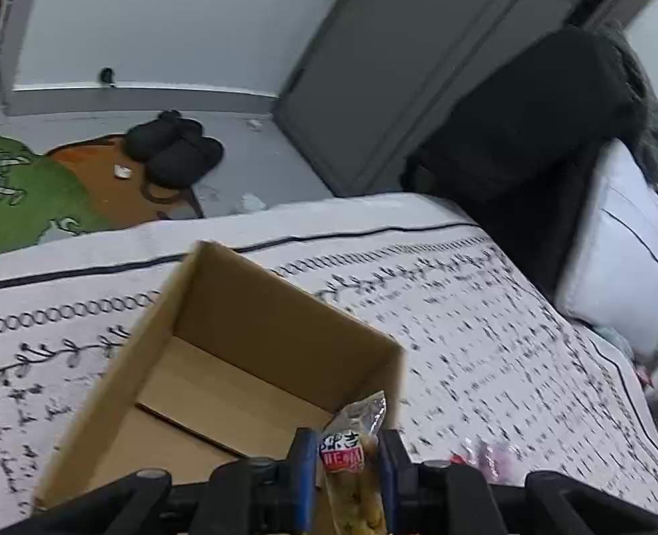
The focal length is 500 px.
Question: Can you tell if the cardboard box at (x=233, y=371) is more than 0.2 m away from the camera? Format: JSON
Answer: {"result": true}

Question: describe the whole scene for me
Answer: A gripper holds a clear snack packet with a red and white label over an open cardboard box on a patterned bedspread. Dark fabric and a white cushion-like item are at the right, with another small shiny wrapper near the bottom. Beyond the bed there's a pair of black footwear on a green and orange mat, next to a grey door or cabinet.

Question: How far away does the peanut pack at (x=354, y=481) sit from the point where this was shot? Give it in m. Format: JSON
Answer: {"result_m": 0.124}

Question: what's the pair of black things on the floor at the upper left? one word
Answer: Footwear

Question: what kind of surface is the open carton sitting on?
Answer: It's on a white bedspread with dark leafy and script-like patterns.

